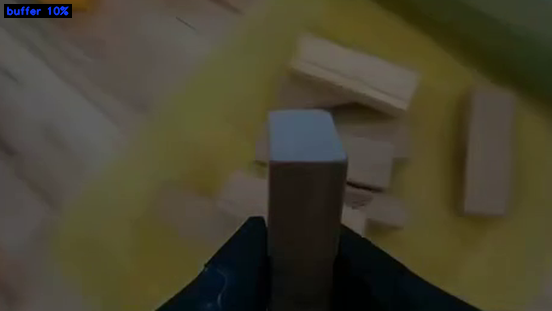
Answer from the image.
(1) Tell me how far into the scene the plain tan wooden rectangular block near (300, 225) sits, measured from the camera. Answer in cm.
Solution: approx. 7.5 cm
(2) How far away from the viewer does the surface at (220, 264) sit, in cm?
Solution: approx. 7.5 cm
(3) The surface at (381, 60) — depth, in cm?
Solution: approx. 23.3 cm
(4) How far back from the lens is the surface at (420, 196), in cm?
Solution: approx. 24.1 cm
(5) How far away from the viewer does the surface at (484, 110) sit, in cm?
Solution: approx. 23.6 cm
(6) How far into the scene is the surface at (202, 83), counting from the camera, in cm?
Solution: approx. 27.0 cm
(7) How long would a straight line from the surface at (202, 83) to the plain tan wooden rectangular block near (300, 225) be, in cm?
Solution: approx. 21.2 cm
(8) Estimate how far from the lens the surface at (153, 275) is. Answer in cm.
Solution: approx. 24.1 cm
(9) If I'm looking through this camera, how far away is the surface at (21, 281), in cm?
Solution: approx. 24.5 cm
